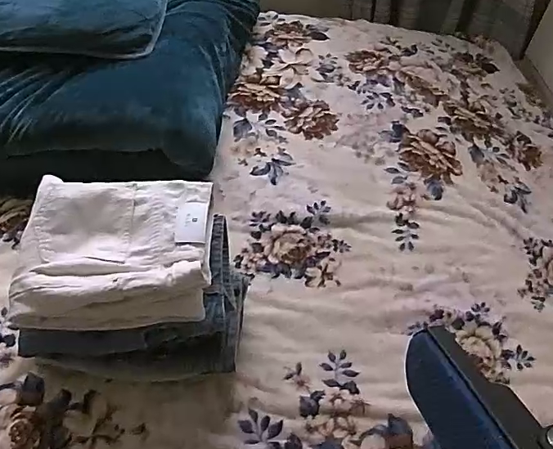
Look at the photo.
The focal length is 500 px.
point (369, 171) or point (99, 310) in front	Point (99, 310)
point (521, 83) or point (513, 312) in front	Point (513, 312)
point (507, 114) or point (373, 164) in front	Point (373, 164)
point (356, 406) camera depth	74.4 cm
